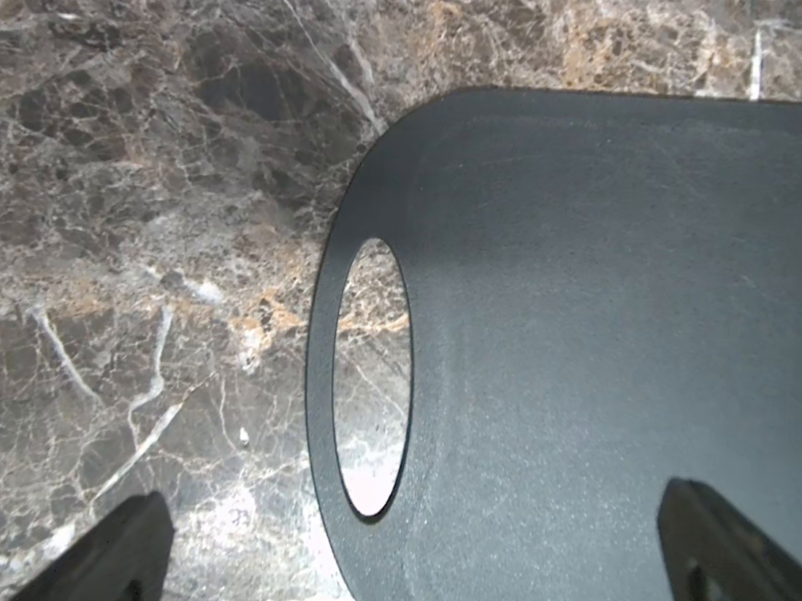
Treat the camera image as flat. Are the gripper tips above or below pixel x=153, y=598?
above
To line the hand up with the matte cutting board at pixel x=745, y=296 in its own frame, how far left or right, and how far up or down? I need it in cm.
14.2 cm right, then 2.4 cm down
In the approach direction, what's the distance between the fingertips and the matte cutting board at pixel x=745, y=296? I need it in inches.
4.2 in
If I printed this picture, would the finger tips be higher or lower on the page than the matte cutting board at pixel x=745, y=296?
lower
